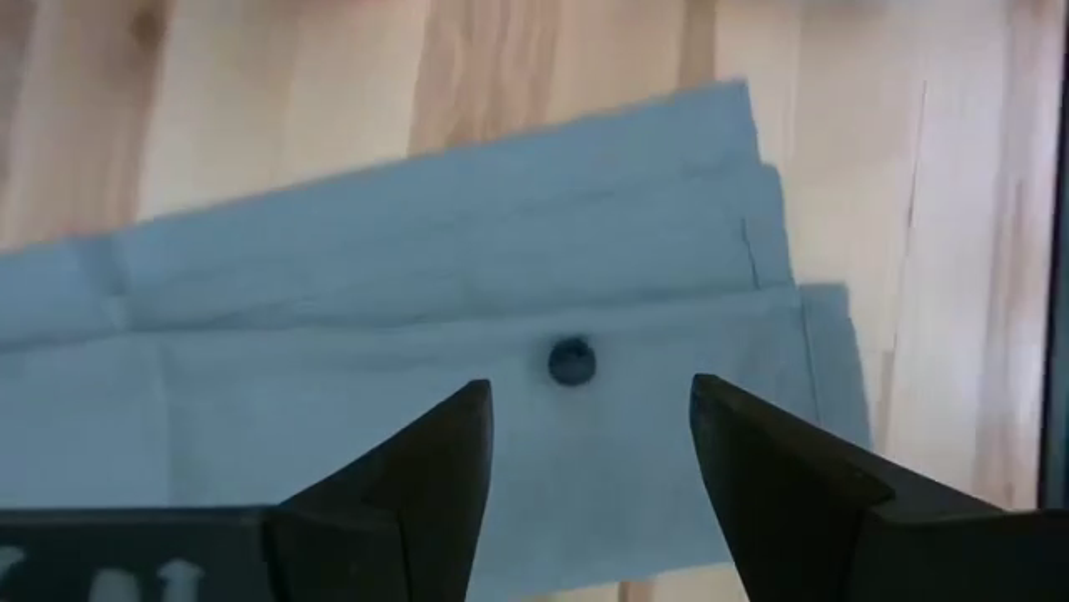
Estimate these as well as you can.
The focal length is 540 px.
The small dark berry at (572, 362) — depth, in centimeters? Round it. Roughly 17 cm.
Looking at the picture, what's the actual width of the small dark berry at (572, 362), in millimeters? My estimate is 15 mm.
